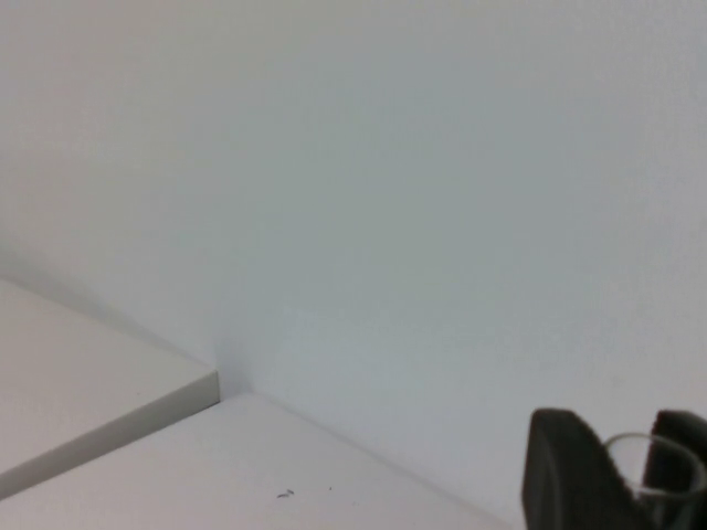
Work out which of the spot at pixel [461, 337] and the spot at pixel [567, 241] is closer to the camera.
the spot at pixel [567, 241]
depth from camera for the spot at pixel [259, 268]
approx. 549 mm
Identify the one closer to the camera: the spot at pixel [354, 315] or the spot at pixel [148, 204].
the spot at pixel [354, 315]
